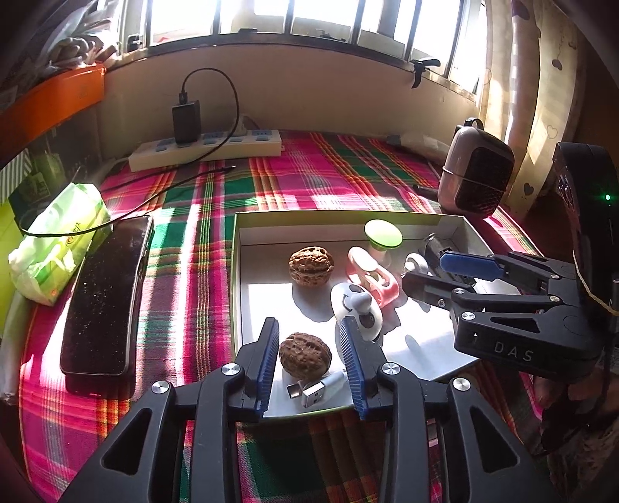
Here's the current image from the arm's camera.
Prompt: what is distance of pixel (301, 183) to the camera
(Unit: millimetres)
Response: 289

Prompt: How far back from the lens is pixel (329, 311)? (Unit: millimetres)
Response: 169

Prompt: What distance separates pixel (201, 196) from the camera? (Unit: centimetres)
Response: 25.1

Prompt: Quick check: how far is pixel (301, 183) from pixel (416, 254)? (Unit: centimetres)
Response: 17.0

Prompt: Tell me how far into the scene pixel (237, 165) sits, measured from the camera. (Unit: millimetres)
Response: 313

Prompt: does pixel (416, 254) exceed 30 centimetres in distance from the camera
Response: nope

